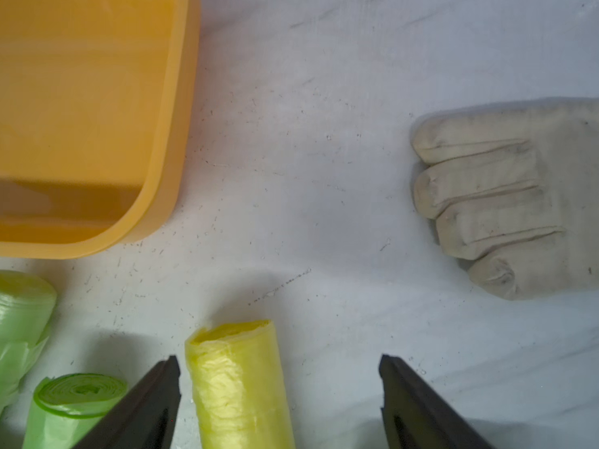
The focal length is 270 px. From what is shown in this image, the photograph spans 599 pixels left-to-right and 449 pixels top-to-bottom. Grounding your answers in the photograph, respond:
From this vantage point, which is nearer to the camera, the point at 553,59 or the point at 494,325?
the point at 494,325

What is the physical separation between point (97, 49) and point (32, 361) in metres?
0.240

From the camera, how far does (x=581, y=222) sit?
0.230 meters

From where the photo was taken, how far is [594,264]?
22.3 centimetres

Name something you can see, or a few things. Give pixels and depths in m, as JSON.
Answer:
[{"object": "loose yellow roll", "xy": [241, 394], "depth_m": 0.154}, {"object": "soiled pale glove", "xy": [544, 191], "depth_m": 0.228}]

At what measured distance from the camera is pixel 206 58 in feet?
0.769

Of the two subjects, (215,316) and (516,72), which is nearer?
(215,316)

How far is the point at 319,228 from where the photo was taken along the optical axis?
224 millimetres

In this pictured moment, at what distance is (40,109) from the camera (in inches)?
8.35

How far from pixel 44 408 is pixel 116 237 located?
0.105 metres

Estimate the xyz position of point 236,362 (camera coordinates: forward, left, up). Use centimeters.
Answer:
(15.5, 3.7, -7.4)

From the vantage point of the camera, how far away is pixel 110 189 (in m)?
0.209

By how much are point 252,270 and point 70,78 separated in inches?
8.78

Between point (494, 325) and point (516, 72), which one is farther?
point (516, 72)

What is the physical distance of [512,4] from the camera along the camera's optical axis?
27.0 centimetres

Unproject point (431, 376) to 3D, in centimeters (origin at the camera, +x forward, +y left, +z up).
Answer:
(21.9, -9.9, -10.8)

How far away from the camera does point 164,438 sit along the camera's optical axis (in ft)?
0.289

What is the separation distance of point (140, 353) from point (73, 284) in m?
0.074
